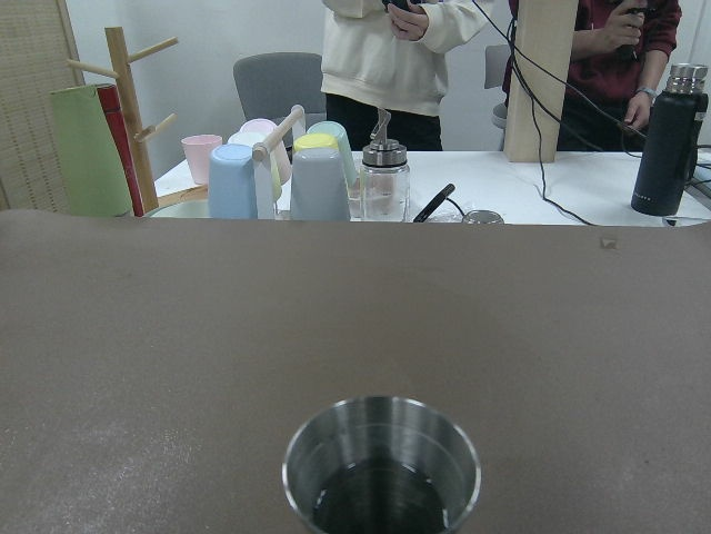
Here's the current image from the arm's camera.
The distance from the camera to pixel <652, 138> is 80.2 cm.
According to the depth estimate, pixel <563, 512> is 24.3 cm from the camera.
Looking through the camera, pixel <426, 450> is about 14.5 cm away.
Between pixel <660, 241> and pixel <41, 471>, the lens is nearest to pixel <41, 471>.
